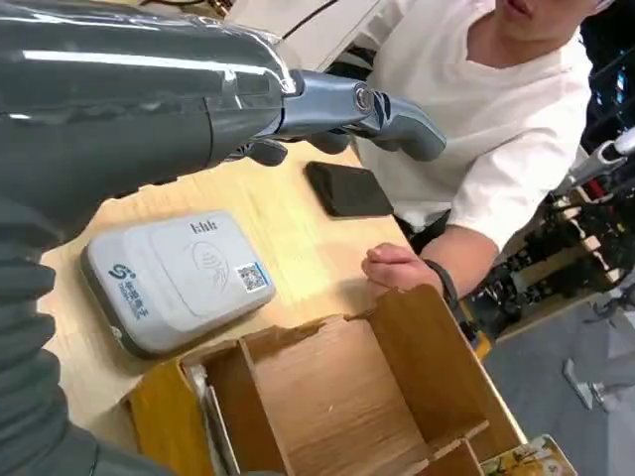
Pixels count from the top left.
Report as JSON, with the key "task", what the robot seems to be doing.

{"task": "reaching over a table that holds a grey-white device and an open wooden box, possibly to handle one of them"}

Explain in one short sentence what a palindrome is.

A palindrome is a word or phrase that reads the same forwards and backwards.

Range to the box located at (342, 393)? In millimeters, please. Answer in a sentence.

The distance between the lens and the box located at (342, 393) is 281 mm.

Give me the depth of the surface at (207, 438). In millimeters, please. Answer in a sentence.

The distance between the lens and the surface at (207, 438) is 196 mm.

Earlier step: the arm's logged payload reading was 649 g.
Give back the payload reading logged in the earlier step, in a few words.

649 g

the depth at the surface at (512, 445)? In millimeters, please. Tell me briefly.

The surface at (512, 445) is at a depth of 251 mm.

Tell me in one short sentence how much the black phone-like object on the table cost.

I can't tell its price from the photo.

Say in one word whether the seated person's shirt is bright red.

No

